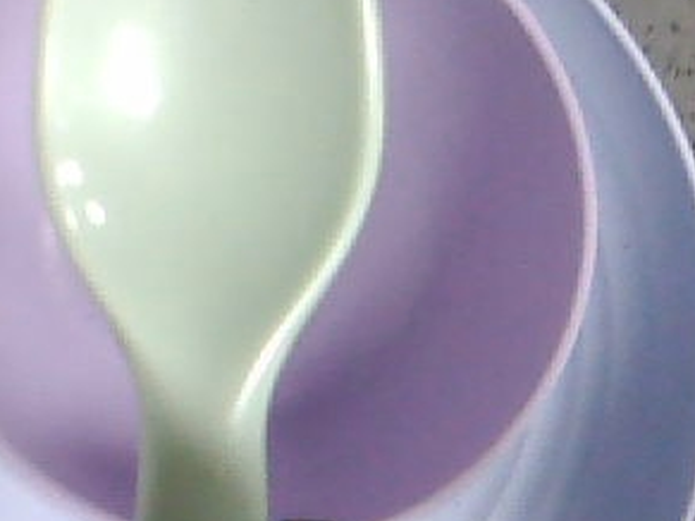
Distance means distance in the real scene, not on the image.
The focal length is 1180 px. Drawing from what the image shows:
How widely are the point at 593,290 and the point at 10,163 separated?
0.144 metres

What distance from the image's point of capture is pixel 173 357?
0.128 metres

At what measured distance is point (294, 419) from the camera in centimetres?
25.6

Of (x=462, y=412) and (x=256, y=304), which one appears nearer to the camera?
(x=256, y=304)

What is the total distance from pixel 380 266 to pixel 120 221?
142mm

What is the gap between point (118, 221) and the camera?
5.42 inches

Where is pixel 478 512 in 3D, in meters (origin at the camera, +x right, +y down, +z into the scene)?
(0.030, 0.059, 0.276)

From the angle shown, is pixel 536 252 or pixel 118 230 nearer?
pixel 118 230

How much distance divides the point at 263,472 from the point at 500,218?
0.496 feet

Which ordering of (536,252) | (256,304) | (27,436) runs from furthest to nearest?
(536,252) > (27,436) > (256,304)

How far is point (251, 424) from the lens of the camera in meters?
0.123

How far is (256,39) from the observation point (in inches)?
5.56

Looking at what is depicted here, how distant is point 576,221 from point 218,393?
0.141 meters

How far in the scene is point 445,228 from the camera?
0.273 metres

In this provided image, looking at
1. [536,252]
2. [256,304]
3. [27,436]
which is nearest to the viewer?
[256,304]

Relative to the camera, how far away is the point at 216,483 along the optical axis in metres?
0.117

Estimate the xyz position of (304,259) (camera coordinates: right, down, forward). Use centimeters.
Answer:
(-0.5, 0.0, 13.8)

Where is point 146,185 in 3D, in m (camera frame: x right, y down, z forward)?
(-0.024, -0.009, 0.140)

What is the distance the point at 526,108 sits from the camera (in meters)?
0.264

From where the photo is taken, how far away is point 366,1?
0.139m

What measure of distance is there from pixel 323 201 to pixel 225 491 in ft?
0.128

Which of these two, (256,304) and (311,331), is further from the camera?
(311,331)
